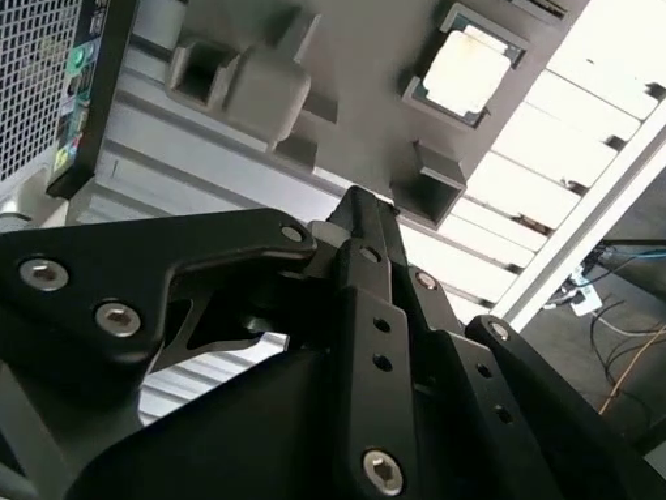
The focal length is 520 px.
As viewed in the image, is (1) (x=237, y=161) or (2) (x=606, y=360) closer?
(1) (x=237, y=161)

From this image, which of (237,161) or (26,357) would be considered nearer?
(26,357)

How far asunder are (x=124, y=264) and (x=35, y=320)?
0.018 meters

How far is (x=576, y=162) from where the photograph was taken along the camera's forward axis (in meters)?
0.365

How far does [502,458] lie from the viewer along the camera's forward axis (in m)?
0.074

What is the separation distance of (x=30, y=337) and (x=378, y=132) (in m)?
0.307

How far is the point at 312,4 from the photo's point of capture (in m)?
0.309

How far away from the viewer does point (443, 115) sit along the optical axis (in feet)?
1.084

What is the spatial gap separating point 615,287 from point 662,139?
116.6 cm

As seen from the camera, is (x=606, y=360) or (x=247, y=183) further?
(x=606, y=360)

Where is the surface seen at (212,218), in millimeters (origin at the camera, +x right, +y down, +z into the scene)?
(-24, -6, 103)

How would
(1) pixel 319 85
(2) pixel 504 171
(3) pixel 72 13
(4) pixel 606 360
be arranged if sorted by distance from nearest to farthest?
(3) pixel 72 13 < (1) pixel 319 85 < (2) pixel 504 171 < (4) pixel 606 360

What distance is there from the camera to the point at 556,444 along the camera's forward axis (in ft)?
0.323

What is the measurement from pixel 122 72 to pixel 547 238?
328 mm

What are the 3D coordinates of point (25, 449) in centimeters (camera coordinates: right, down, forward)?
(-4.1, 2.7, 6.8)

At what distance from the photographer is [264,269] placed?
0.105 metres

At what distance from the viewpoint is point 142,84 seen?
34.5 cm

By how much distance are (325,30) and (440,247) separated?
0.184 metres

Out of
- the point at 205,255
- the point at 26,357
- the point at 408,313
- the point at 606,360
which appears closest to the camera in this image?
the point at 26,357

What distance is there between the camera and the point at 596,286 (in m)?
1.382

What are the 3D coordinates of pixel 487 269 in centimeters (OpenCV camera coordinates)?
(12.5, 1.6, 41.7)

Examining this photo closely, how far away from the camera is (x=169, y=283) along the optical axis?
8.2cm

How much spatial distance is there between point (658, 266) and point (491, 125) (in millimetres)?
1279
